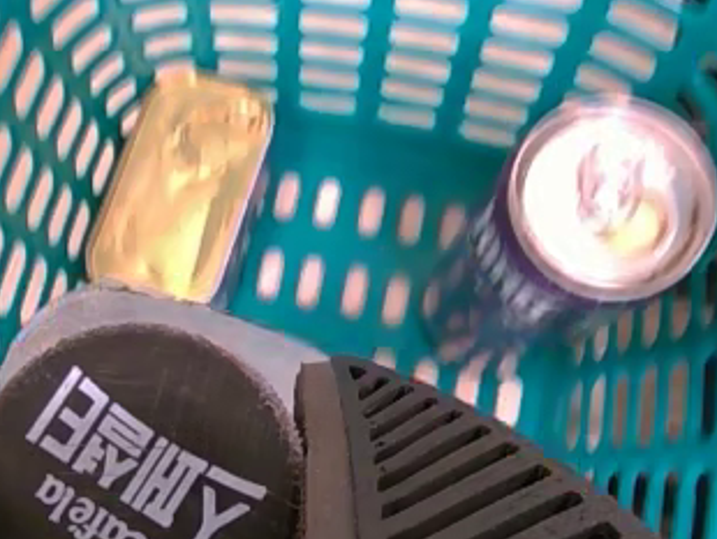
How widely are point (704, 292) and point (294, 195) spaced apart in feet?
0.601

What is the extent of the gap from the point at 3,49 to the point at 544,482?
0.775ft

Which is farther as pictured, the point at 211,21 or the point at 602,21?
the point at 211,21

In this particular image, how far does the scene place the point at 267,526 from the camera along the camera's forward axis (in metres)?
0.099

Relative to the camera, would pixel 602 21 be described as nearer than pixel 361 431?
No

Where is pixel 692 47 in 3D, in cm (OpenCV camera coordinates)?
(10.0, -6.7, 29.5)

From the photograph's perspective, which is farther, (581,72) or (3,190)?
(581,72)

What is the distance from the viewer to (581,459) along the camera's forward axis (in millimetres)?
346

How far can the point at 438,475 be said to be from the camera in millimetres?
98

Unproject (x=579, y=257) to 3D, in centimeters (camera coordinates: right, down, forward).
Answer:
(5.7, -0.3, 25.1)

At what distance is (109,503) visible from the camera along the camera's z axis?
0.314 feet

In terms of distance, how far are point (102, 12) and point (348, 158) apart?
13.4 centimetres

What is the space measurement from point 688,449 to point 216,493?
0.209 m

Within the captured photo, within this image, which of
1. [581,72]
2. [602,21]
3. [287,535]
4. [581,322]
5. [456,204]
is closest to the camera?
[287,535]

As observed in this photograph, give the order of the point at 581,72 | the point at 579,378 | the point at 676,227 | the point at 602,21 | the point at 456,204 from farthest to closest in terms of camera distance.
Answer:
the point at 456,204
the point at 579,378
the point at 581,72
the point at 602,21
the point at 676,227

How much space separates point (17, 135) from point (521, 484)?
0.241 metres

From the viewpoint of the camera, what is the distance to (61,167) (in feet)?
1.073

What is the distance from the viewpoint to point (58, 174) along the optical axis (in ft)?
1.068

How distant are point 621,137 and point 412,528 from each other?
18.8cm

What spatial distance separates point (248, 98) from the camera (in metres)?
0.365

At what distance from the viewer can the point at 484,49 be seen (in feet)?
1.107

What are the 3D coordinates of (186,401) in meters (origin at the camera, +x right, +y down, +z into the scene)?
(-0.019, 0.015, 0.100)

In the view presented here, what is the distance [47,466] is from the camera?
0.096 m
